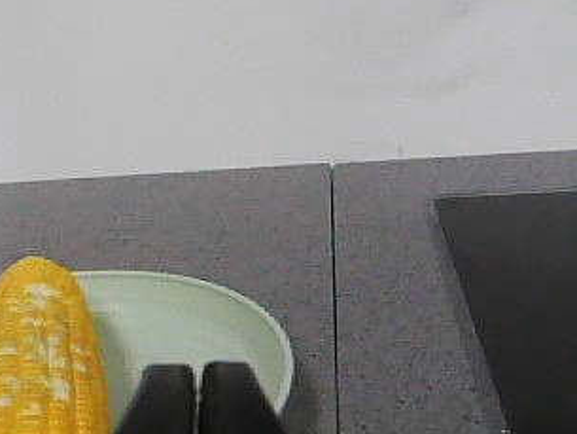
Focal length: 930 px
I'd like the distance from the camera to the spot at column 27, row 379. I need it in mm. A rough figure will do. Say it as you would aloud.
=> three hundred nine millimetres
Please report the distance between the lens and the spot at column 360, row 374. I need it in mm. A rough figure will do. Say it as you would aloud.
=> four hundred two millimetres
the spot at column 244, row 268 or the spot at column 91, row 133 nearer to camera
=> the spot at column 244, row 268
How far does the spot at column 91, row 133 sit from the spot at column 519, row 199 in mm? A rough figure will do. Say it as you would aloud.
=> two hundred eighty-seven millimetres
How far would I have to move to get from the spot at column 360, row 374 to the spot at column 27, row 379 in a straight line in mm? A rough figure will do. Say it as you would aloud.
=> one hundred fifty-one millimetres
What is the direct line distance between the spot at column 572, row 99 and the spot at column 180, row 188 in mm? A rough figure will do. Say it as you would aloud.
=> two hundred sixty-four millimetres
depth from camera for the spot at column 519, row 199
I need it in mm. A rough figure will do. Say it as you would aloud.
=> five hundred seventy-seven millimetres
